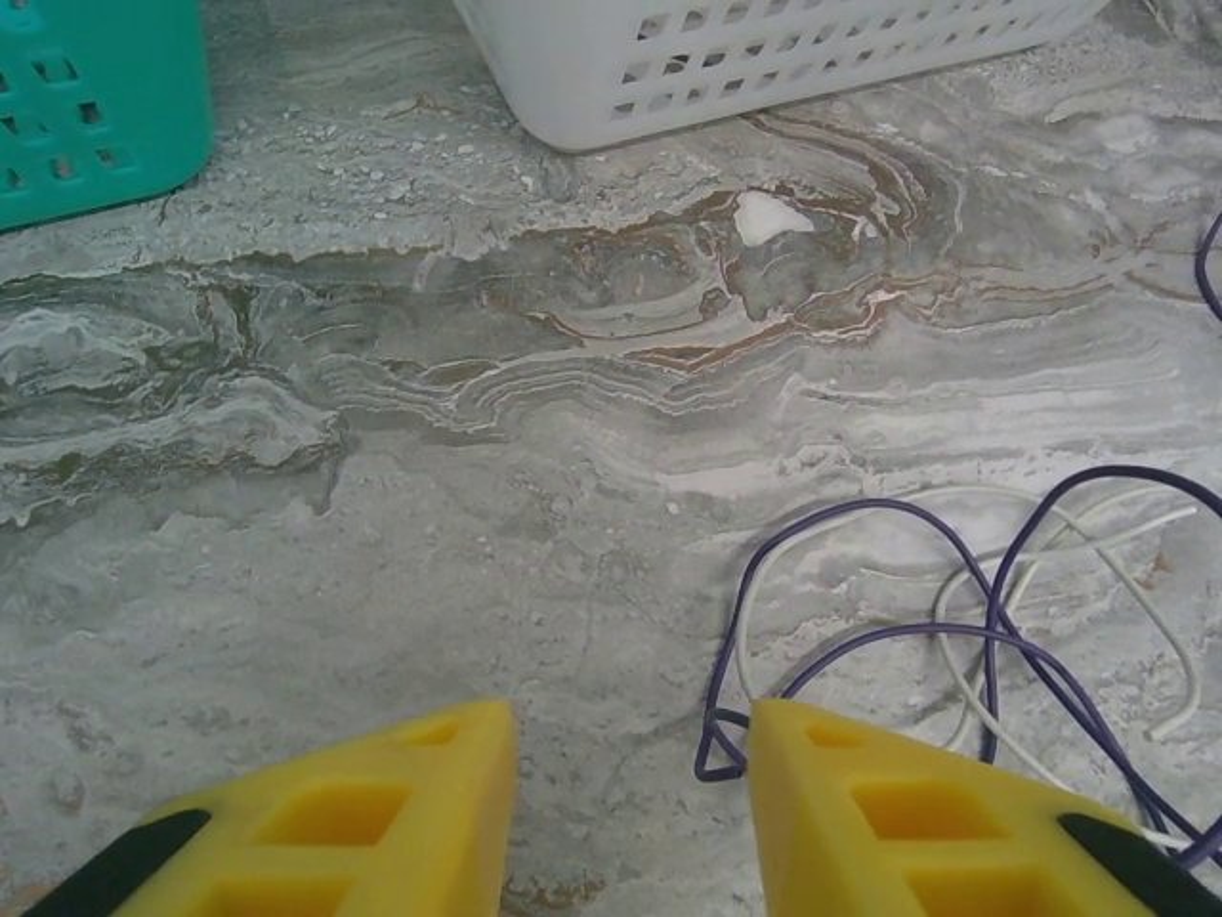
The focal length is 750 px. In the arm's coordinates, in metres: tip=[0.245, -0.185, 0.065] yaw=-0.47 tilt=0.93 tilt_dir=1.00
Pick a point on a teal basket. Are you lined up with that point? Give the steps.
Teal basket: pixel (104, 81)
Spot straight below the gripper: (593, 774)
Gap right in the image: about -0.099 m
Gap up in the image: about 0.116 m
Image right, in the arm's axes = (cos(yaw), sin(yaw)) = (cos(-0.47), sin(-0.47)) = (0.892, -0.453)
Image up, in the arm's axes = (-sin(yaw), cos(yaw)) = (0.453, 0.892)
Move = gap right * image right + gap up * image up = -0.099 * (0.892, -0.453) + 0.116 * (0.453, 0.892) = (-0.036, 0.148) m
New position = tip + move = (0.245, -0.185) + (-0.036, 0.148) = (0.209, -0.037) m
Distance to move = sqrt((-0.036)^2 + 0.148^2) = 0.152 m
Lined up (within 0.02 m)? 0.152 >= 0.02, so no
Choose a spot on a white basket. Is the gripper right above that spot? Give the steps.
White basket: pixel (592, 71)
Spot straight below the gripper: (593, 774)
Gap right in the image: about -0.007 m
Gap up in the image: about 0.138 m
Image right, in the arm's axes = (cos(yaw), sin(yaw)) = (cos(-0.47), sin(-0.47)) = (0.892, -0.453)
Image up, in the arm's axes = (-sin(yaw), cos(yaw)) = (0.453, 0.892)
Move = gap right * image right + gap up * image up = -0.007 * (0.892, -0.453) + 0.138 * (0.453, 0.892) = (0.056, 0.126) m
New position = tip + move = (0.245, -0.185) + (0.056, 0.126) = (0.301, -0.059) m
Distance to move = sqrt(0.056^2 + 0.126^2) = 0.138 m
Lined up (within 0.02 m)? 0.138 >= 0.02, so no
